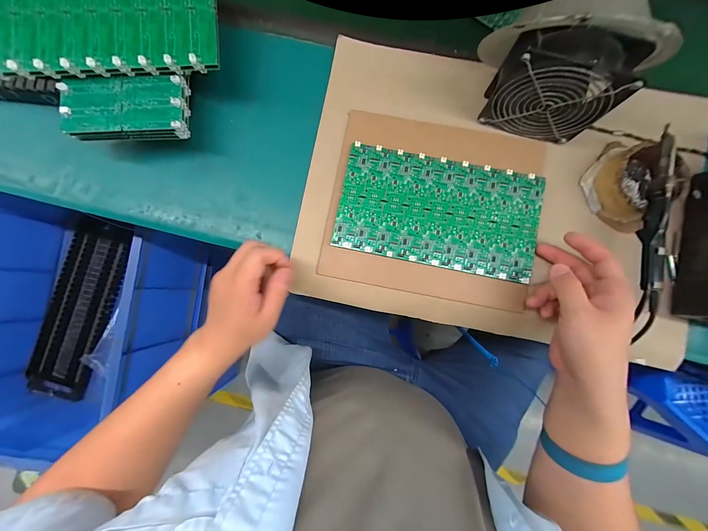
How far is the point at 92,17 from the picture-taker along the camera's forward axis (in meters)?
0.34

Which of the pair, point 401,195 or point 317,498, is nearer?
point 317,498

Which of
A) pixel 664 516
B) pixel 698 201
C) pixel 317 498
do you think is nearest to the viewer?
pixel 317 498

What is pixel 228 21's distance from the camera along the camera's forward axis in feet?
1.35

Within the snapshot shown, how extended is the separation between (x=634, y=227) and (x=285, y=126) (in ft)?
1.49

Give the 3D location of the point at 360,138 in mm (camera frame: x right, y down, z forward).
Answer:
(8, -168, 395)

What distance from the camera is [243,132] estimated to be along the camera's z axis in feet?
1.33

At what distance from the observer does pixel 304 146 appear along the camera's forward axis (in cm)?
40.0

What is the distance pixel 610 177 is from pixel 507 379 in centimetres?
38.0

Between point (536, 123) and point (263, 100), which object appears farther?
point (263, 100)

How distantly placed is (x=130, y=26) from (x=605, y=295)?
588 millimetres

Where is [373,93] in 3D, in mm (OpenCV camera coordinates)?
(26, -235, 409)

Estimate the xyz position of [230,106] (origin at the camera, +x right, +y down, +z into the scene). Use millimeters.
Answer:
(-169, -218, 410)

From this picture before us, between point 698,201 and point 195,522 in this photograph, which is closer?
point 195,522

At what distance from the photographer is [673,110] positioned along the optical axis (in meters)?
0.43

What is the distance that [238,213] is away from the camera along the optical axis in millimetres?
397

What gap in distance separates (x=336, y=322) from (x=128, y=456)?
0.30 meters

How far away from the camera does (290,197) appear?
0.40 m

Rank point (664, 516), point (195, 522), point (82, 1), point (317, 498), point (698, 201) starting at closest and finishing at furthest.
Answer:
point (195, 522)
point (317, 498)
point (82, 1)
point (698, 201)
point (664, 516)

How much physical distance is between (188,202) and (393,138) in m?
0.28

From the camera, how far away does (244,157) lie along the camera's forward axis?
0.40 m

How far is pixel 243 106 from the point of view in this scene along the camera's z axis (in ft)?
1.35

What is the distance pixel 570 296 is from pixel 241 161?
16.43 inches
